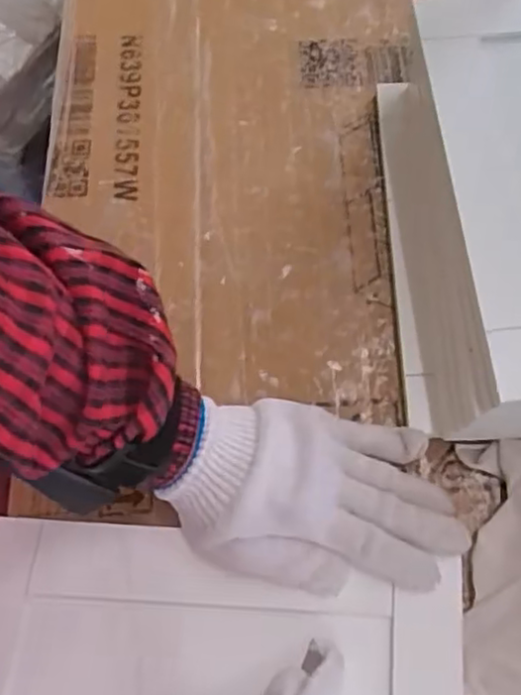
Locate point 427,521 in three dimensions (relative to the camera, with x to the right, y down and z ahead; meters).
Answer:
(0.100, 0.102, 0.382)

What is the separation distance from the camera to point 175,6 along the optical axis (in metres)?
0.56

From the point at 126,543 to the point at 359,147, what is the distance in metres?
0.33

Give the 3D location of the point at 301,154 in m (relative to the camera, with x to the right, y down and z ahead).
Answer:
(0.033, -0.152, 0.496)

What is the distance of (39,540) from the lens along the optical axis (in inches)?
16.18

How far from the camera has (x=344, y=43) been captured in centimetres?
52.4

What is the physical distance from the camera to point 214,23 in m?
0.55

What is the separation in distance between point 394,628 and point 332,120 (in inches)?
14.44

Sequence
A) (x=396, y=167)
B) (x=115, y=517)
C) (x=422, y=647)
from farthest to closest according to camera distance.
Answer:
(x=396, y=167)
(x=115, y=517)
(x=422, y=647)

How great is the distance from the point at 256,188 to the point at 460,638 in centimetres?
33.0

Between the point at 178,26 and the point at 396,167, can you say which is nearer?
the point at 396,167

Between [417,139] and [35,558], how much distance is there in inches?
15.04

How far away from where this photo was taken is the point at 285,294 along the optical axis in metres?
0.46

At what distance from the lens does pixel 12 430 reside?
0.27 metres

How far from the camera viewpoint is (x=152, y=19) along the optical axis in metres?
0.56

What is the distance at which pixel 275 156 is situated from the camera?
0.49m

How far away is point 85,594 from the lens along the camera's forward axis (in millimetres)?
400

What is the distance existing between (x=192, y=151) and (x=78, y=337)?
26.0 cm

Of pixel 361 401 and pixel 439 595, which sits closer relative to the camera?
pixel 439 595

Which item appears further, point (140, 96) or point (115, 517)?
point (140, 96)

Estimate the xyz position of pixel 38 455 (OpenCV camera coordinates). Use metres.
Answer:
(-0.098, 0.047, 0.309)

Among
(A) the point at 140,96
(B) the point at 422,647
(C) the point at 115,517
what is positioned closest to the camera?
(B) the point at 422,647

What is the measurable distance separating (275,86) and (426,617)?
40.4cm
